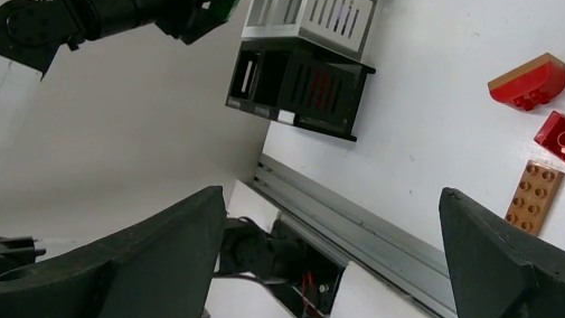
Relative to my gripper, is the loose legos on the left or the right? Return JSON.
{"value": "right"}
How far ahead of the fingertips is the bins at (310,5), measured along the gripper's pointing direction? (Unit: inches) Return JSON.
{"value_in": 16.0}
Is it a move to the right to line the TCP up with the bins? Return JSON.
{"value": false}
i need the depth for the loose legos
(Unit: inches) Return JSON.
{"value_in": 15.1}
